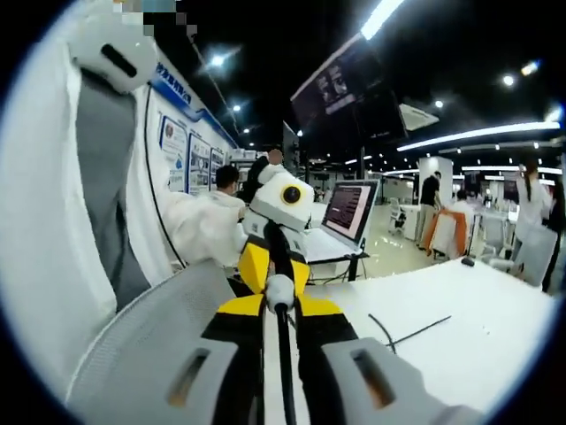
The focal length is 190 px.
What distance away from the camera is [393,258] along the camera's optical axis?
97.98 inches

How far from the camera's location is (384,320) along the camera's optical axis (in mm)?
395

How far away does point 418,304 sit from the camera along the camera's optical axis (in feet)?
1.404

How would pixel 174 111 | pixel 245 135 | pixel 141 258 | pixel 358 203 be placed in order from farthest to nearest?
pixel 245 135 > pixel 174 111 > pixel 358 203 > pixel 141 258

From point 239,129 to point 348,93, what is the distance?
4.056 m

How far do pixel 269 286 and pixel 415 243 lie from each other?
402.1 centimetres

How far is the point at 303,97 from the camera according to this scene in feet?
2.424

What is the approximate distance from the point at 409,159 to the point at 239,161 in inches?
188.36

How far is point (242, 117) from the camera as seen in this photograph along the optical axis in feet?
11.542

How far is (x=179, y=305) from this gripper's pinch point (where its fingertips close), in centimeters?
19.4

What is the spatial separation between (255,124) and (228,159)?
1013 millimetres

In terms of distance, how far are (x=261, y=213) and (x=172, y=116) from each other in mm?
2326

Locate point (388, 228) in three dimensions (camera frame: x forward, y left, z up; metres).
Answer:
(4.093, -2.626, -0.392)

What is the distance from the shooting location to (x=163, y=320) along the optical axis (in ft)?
0.579

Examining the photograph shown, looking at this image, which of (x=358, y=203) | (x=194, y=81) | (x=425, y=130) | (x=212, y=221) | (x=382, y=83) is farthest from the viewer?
(x=425, y=130)

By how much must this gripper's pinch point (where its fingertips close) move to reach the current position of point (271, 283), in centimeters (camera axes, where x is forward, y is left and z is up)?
(0.3, 1.3, 1.1)

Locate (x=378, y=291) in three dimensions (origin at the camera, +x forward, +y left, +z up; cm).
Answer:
(55.2, -33.4, -27.7)

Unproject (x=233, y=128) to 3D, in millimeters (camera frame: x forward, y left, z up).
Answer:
(3774, 1099, 1885)

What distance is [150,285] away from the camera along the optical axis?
21.8 cm

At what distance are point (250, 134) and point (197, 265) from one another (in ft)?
14.815

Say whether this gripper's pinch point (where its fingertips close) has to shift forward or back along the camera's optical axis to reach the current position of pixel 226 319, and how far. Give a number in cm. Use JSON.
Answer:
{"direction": "back", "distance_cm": 4.9}

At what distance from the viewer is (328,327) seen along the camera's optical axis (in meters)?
0.071

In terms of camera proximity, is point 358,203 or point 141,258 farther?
point 358,203

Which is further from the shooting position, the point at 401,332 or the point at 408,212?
the point at 408,212

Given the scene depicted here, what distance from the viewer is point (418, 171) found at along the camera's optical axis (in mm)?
4457

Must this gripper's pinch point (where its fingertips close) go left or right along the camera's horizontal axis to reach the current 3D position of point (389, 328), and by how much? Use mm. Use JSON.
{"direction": "right", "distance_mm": 277}
